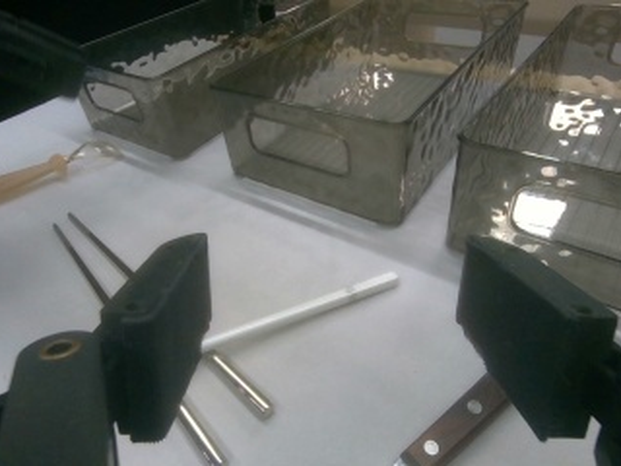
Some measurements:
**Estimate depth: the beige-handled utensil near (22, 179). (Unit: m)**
0.36 metres.

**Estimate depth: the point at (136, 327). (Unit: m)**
0.07 metres.

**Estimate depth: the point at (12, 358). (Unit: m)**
0.23 metres.

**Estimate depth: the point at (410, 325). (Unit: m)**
0.23 metres.

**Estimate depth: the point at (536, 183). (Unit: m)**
0.21 metres.

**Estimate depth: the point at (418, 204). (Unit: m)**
0.30 metres.

